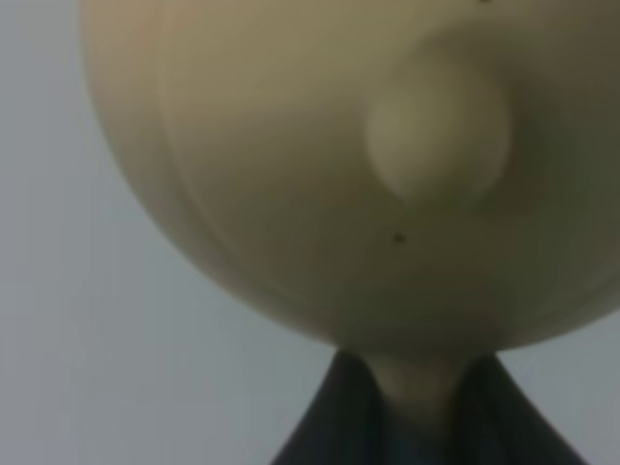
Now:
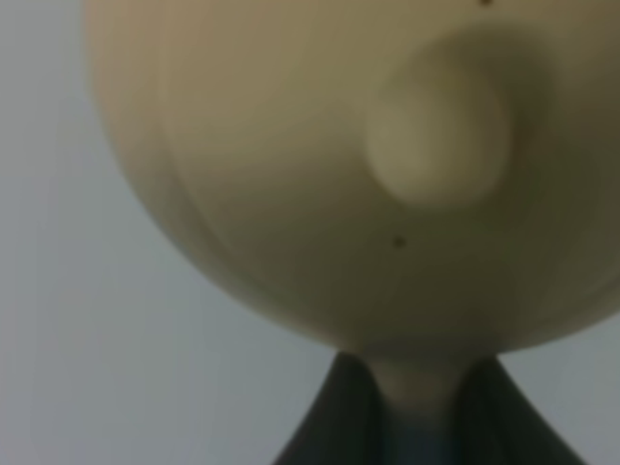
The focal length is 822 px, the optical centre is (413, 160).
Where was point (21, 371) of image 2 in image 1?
[75, 345]
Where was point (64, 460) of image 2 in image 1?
[110, 412]
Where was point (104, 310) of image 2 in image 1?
[138, 293]
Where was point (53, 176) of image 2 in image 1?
[99, 192]
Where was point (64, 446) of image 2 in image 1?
[110, 401]
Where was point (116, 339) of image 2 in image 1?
[149, 314]
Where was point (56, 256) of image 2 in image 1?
[101, 253]
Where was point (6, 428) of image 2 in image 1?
[63, 391]
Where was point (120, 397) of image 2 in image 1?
[153, 359]
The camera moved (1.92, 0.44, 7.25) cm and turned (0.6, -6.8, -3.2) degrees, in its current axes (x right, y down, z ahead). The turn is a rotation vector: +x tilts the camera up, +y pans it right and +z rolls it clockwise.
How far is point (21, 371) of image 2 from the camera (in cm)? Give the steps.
In image 1: (75, 345)
Lens distortion: small
Without the rotation = (75, 345) rotated by (-0.6, 6.8, 3.2) degrees = (174, 331)
Shift in x = 174 − 21 = 153 px
Pixels from centre = 174 − 413 = -239 px
Depth = (focal length × move right − pixels from centre × move ahead) ÷ shift = (822 × 1.92 − (-239) × 7.25) ÷ 153 = (1578.24 − (-1732.75)) ÷ 153 = 3310.99 ÷ 153 = 21.6 cm
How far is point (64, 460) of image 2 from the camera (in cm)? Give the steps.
In image 1: (110, 412)
Lens distortion: small
Without the rotation = (110, 412) rotated by (-0.6, 6.8, 3.2) degrees = (203, 398)
Shift in x = 203 − 64 = 139 px
Pixels from centre = 203 − 413 = -210 px
Depth = (focal length × move right − pixels from centre × move ahead) ÷ shift = (822 × 1.92 − (-210) × 7.25) ÷ 139 = (1578.24 − (-1522.5)) ÷ 139 = 3100.74 ÷ 139 = 22.3 cm
